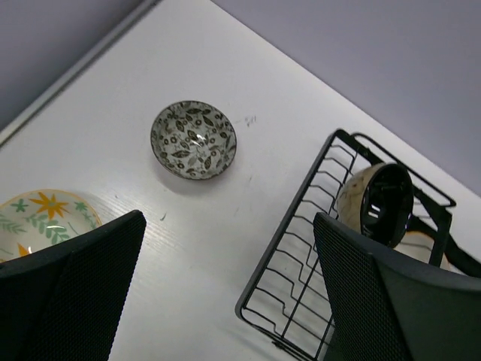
Measured from the fingertips, the patterned bowl at <42, 218> is 12 inches away.
The estimated depth of the dish rack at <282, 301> from the camera is 17 inches.
Projected onto the approach axis, the distance from the fingertips to the greyish leaf-patterned bowl at <192, 137> comes to 10 inches.
The off-center distance of the greyish leaf-patterned bowl at <192, 137> from the gripper centerline is 3 inches to the left.
